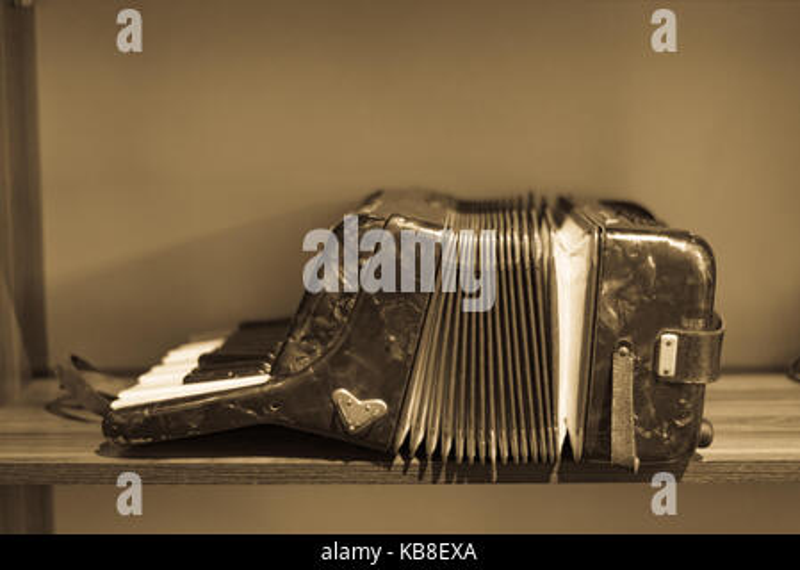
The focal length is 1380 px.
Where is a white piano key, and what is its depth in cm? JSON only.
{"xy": [182, 390], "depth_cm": 99.2}
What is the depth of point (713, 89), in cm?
118.7
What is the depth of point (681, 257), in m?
0.934
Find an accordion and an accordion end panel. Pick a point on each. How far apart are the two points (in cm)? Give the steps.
Accordion: at (467, 341), depth ≈ 98.4 cm
Accordion end panel: at (653, 346), depth ≈ 94.5 cm
Offset across the image ≈ 12.5 cm
Depth offset = 98.4 - 94.5 = 3.9 cm
Straight-line distance = √(offset across the image² + depth offset²) = √(12.5² + 3.9²) = 13.1 cm
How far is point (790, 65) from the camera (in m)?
1.182
